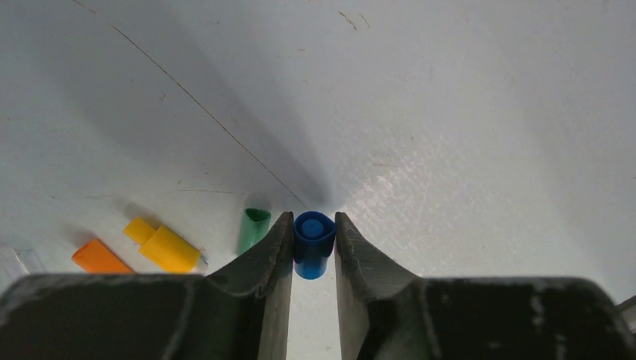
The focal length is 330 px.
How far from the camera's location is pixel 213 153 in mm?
144

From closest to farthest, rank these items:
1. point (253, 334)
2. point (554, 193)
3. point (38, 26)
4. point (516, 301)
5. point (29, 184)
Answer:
point (516, 301) < point (253, 334) < point (38, 26) < point (29, 184) < point (554, 193)

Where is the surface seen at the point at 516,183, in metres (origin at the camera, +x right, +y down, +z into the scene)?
(0.099, 0.002, 0.160)

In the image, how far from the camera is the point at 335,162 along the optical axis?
149 mm

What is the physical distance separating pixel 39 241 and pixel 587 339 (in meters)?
0.203

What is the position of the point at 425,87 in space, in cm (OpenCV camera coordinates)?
(4.6, -4.0, 13.8)

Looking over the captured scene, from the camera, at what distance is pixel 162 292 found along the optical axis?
0.111 ft

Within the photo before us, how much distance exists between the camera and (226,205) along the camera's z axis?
154 mm

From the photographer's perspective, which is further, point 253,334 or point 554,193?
point 554,193

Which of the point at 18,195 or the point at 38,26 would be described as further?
the point at 18,195

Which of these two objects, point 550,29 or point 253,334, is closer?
point 253,334

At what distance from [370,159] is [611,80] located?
112 mm

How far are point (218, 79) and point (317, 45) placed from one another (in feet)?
0.138

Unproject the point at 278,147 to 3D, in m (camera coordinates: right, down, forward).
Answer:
(-0.017, -0.015, 0.145)

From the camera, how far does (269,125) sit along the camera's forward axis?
0.140 meters

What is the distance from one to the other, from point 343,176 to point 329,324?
0.307 feet

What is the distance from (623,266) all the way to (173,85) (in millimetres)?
259

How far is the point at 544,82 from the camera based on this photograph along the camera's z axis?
0.141 meters

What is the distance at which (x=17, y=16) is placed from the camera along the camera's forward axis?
0.118 metres

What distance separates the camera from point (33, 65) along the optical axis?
0.125 m

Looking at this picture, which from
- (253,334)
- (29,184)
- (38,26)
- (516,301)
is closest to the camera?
(516,301)

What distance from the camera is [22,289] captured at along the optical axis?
3.5cm

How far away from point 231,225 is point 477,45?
5.34 inches
